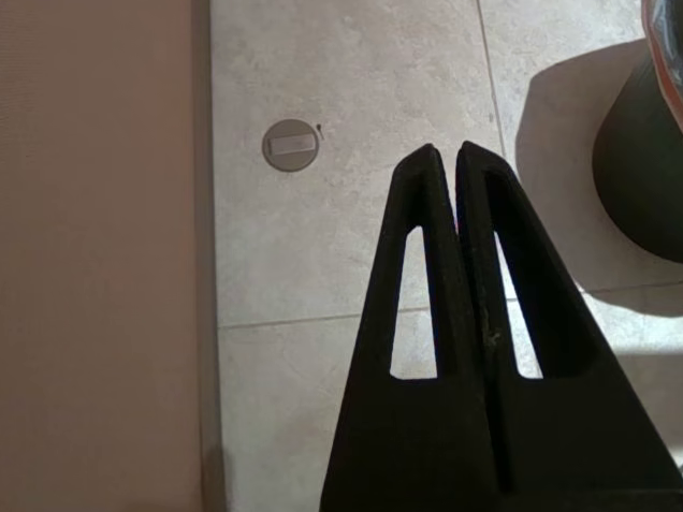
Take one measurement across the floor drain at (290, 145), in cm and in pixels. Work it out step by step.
Actual size ~ 5.7 cm
Opposite edges: (263, 145), (318, 145)
Apparent size = 318 - 263 = 55 px
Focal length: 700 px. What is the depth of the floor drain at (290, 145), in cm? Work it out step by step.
Depth = focal length * actual size / apparent size = 700 * 5.7 / 55 = 72.5 cm
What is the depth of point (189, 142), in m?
0.635
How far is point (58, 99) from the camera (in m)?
0.402
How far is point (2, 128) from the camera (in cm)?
35.7
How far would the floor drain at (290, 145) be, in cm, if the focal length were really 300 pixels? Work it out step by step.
Depth = focal length * actual size / apparent size = 300 * 5.7 / 55 = 31.1 cm
